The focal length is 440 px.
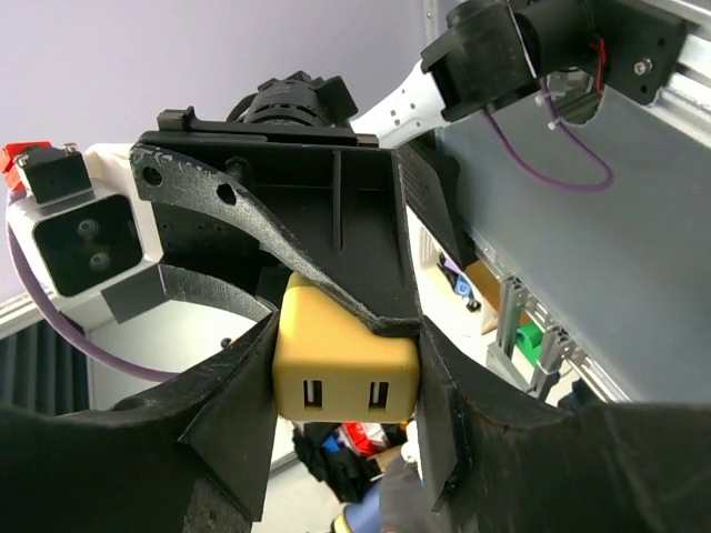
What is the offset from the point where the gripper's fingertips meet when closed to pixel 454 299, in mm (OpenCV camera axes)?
(288, 91, 1215)

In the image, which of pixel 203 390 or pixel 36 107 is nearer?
pixel 203 390

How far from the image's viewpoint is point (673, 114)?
0.355m

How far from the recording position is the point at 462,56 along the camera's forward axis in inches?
13.43

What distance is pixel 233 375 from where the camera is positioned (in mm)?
89

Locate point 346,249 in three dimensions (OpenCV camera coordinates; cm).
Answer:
(-0.6, -0.5, 14.3)

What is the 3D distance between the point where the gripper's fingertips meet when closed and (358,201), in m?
0.046

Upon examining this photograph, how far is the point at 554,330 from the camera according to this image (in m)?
0.717

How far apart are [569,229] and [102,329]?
305.0 centimetres

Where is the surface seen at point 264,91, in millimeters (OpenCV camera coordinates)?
(-60, -104, 260)

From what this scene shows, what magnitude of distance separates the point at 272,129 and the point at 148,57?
18.27 inches

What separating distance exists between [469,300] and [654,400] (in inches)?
27.48

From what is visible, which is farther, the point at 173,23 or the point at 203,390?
the point at 173,23

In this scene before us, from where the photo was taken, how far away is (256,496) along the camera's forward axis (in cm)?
10.1

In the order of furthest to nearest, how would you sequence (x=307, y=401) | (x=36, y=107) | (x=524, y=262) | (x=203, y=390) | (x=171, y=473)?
(x=524, y=262), (x=36, y=107), (x=307, y=401), (x=203, y=390), (x=171, y=473)

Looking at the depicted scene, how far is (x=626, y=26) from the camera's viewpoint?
0.348 m

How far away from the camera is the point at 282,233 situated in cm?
14.0

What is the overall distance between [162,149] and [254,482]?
0.384 feet

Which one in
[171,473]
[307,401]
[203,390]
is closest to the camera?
[171,473]

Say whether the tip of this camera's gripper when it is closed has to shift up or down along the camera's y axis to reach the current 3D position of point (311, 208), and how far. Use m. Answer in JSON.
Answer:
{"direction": "up", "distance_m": 0.039}

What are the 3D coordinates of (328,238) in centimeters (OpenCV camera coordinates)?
(-1.2, -0.9, 14.7)

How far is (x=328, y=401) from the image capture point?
0.387 feet

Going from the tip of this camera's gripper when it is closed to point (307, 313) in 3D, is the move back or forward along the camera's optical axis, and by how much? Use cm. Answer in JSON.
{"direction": "back", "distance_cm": 2.4}

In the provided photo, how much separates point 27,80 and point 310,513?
8.008 feet

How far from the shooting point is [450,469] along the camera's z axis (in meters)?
0.075

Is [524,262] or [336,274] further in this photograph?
[524,262]
